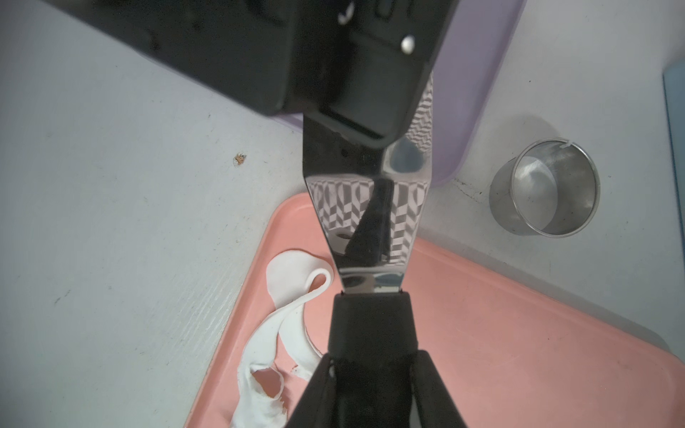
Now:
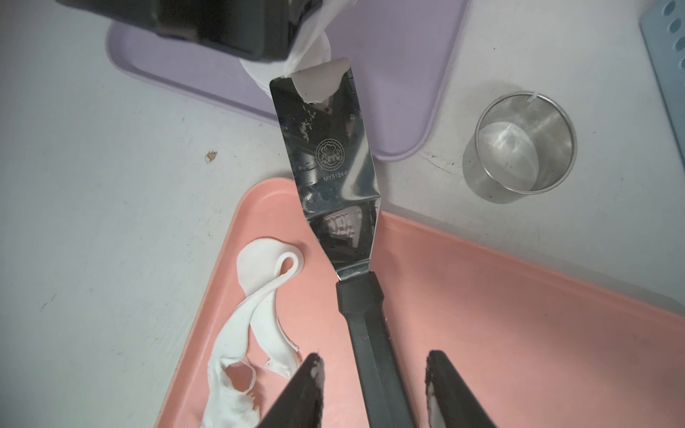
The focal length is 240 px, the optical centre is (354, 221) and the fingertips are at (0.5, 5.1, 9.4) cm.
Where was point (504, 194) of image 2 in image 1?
[526, 230]
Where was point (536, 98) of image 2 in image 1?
[569, 146]
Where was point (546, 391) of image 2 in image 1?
[541, 405]
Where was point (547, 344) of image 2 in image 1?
[547, 365]
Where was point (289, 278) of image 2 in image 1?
[320, 293]
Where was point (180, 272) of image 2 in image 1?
[207, 277]
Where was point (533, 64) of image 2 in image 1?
[564, 103]
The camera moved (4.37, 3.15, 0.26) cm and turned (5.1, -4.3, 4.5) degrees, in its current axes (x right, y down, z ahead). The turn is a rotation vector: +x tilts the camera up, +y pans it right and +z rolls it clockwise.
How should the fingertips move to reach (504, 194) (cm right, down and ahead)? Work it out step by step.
In image 1: (526, 230)
Lens distortion: small
Without the rotation = (526, 230) rotated by (-5.1, 4.3, -4.5) degrees = (557, 237)
Shift in x = 557 − 504 = 53 px
Pixels from centre = 557 − 354 = 203 px
Depth = (focal length × move right − pixels from centre × move ahead) ÷ shift = (240 × 4.37 − 203 × 0.26) ÷ 53 = (1048.8 − 52.78) ÷ 53 = 996.02 ÷ 53 = 18.8 cm
Right of the camera = (x − centre x) × depth ÷ focal length = (504 − 354) × 18.8 ÷ 240 = 11.8 cm
Down from the camera = (y − centre y) × depth ÷ focal length = (194 − 221) × 18.8 ÷ 240 = -2.1 cm
From the fingertips = (right, down, depth) − fingertips = (11.8, -2.1, 18.8) − (0.5, 5.1, 9.4) = (11.3, -7.2, 9.4) cm
Would closing now pinch that exact spot? no
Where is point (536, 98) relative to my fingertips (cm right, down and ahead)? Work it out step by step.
In image 1: (569, 146)
Lens distortion: small
Without the rotation = (569, 146) rotated by (-5.1, 4.3, -4.5) degrees = (591, 146)
Shift in x = 591 − 536 = 55 px
Pixels from centre = 591 − 354 = 237 px
Depth = (focal length × move right − pixels from centre × move ahead) ÷ shift = (240 × 4.37 − 237 × 0.26) ÷ 55 = (1048.8 − 61.62) ÷ 55 = 987.18 ÷ 55 = 17.9 cm
Right of the camera ≈ 13.5 cm
Down from the camera ≈ -8.7 cm
From the fingertips = (right, down, depth) − fingertips = (13.5, -8.7, 17.9) − (0.5, 5.1, 9.4) = (13.0, -13.8, 8.5) cm
Would closing now pinch that exact spot? no
